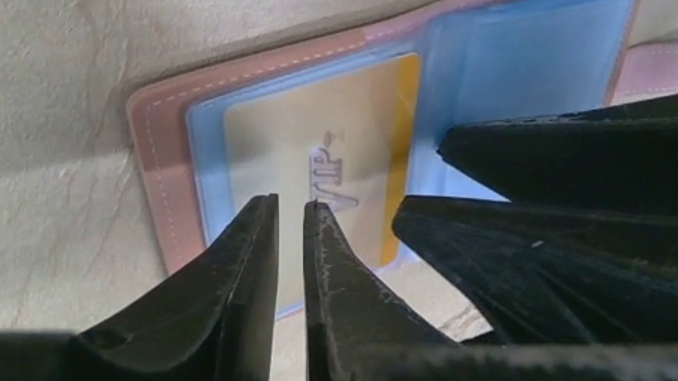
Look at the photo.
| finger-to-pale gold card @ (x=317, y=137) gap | 0.028 m |
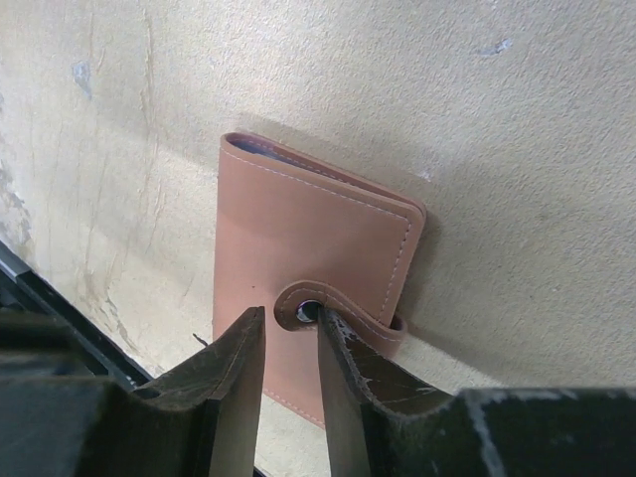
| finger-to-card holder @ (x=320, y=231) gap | 0.033 m |
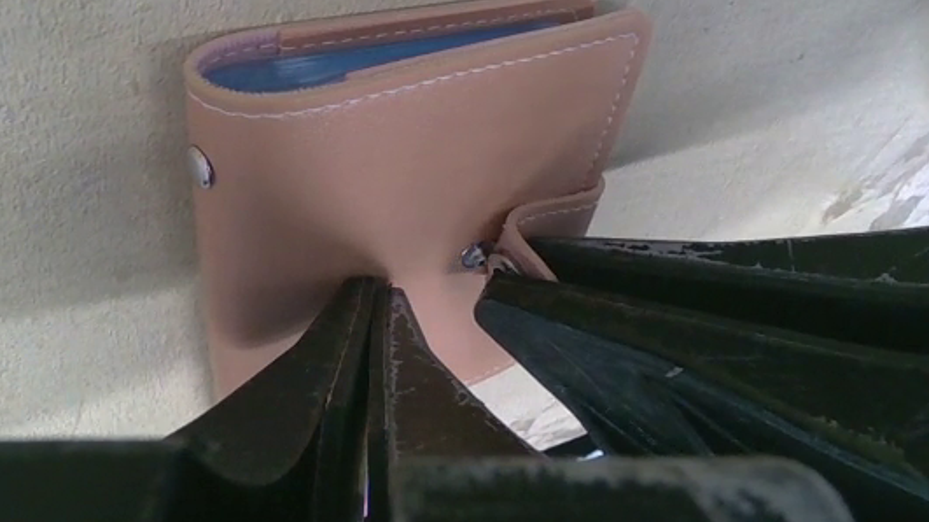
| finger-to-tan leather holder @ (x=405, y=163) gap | 0.036 m |
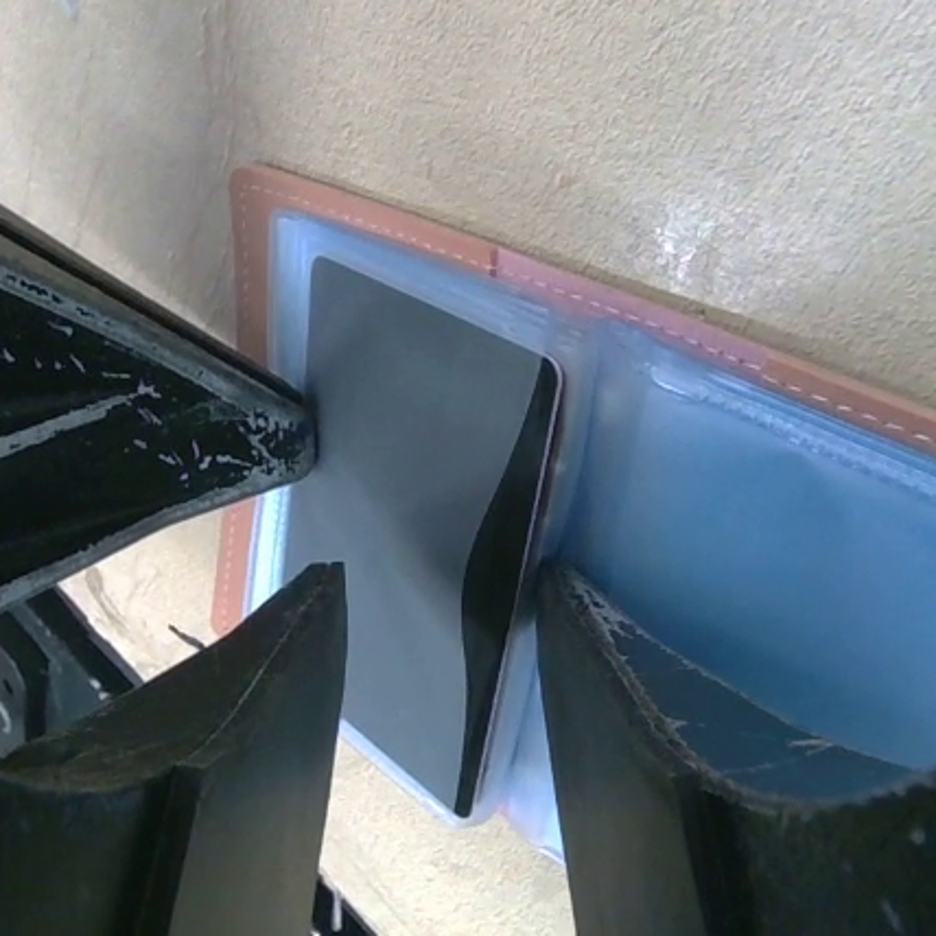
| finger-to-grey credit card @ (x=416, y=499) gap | 0.019 m |
